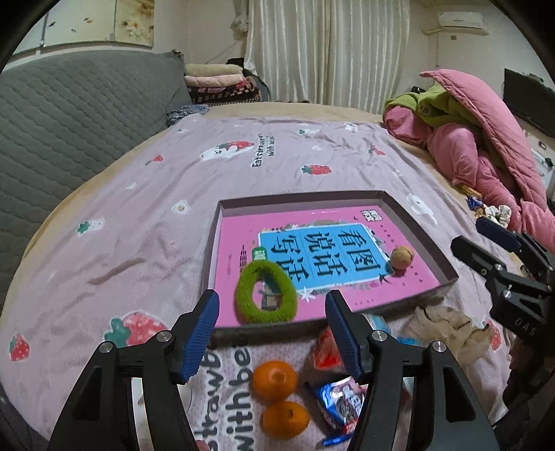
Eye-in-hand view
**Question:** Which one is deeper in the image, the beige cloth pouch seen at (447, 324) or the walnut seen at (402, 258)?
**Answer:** walnut

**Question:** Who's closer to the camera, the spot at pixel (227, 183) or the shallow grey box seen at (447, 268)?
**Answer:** shallow grey box seen at (447, 268)

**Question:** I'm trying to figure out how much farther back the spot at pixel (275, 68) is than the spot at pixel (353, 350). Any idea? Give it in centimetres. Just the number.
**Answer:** 195.1

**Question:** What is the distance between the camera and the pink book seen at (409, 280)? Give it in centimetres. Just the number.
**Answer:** 23.3

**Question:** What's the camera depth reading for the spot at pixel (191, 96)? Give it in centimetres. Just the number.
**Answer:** 148.2

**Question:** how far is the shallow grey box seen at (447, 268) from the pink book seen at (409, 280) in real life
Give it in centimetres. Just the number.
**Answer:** 6.1

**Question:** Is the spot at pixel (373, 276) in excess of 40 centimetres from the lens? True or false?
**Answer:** False.

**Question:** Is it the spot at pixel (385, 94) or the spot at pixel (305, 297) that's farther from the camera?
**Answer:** spot at pixel (385, 94)

